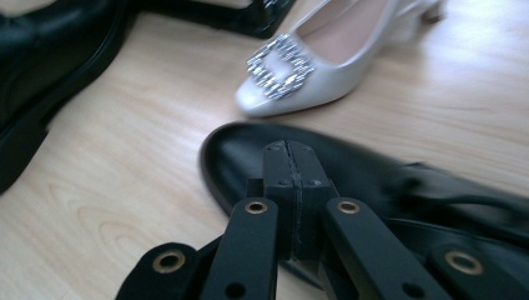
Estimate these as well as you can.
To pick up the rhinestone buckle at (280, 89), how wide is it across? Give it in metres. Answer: 0.042 m
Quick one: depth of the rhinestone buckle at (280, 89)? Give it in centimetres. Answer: 20.9 cm
